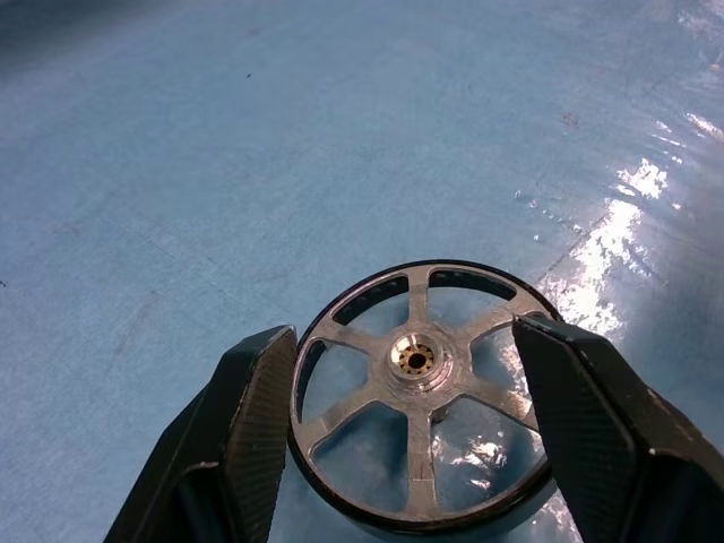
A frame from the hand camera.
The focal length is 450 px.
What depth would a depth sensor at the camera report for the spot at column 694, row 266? 0.181 m
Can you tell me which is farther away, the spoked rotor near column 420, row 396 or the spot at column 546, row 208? the spot at column 546, row 208
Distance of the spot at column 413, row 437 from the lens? 0.116 m
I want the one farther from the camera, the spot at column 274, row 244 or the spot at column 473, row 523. the spot at column 274, row 244
